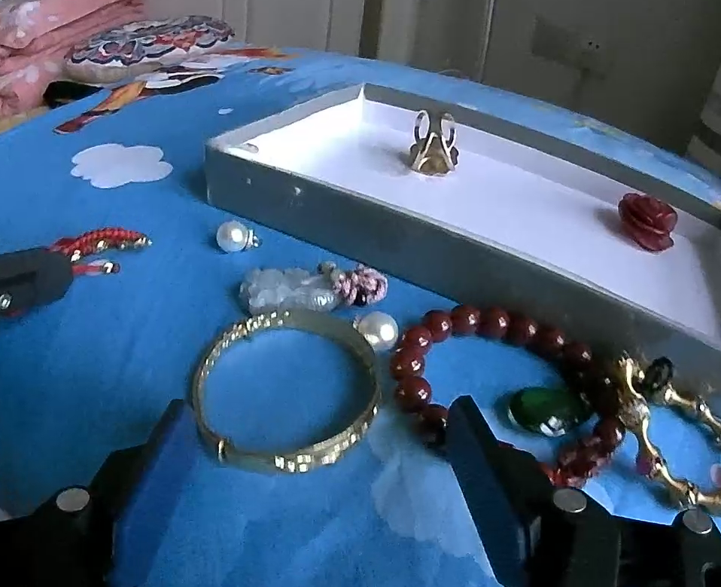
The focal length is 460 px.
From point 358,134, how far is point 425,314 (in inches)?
7.51

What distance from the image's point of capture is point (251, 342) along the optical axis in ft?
0.522

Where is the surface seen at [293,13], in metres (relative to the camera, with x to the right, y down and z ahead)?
(-0.151, -0.690, 0.987)

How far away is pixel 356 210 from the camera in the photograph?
0.606 ft

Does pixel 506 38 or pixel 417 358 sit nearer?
pixel 417 358

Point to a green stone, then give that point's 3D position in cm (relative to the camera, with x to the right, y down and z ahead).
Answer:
(543, 411), at (6.1, 3.8, 14.2)

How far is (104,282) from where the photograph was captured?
174 mm

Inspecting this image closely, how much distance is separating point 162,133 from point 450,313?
0.833 feet

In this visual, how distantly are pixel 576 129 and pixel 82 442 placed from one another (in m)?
0.506

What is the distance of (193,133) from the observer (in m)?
0.307

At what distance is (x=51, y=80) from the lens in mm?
864

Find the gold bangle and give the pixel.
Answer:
(287, 392)

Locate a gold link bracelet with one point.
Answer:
[686, 444]

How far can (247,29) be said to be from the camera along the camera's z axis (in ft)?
3.449

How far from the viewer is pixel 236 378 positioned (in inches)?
5.74

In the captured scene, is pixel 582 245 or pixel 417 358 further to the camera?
pixel 582 245

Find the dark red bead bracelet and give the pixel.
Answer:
[506,369]

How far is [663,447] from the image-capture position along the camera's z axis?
0.139 meters

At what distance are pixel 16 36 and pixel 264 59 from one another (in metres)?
0.815

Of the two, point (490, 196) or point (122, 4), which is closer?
point (490, 196)

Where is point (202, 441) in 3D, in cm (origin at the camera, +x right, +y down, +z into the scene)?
(-4.6, 4.3, 12.5)
